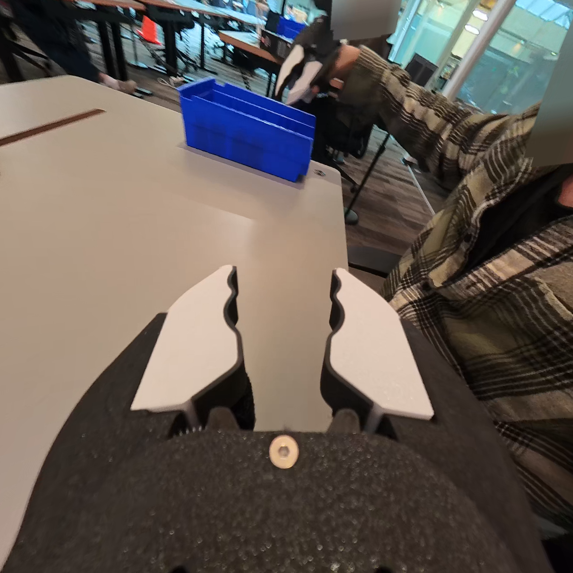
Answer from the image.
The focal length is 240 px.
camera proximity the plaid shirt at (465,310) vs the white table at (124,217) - The plaid shirt
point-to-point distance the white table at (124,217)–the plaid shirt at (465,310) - 48 cm
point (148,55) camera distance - 363 cm
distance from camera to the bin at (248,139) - 52 cm
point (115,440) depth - 5 cm
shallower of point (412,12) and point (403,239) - Point (403,239)
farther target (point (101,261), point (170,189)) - Point (170,189)
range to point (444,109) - 47 cm
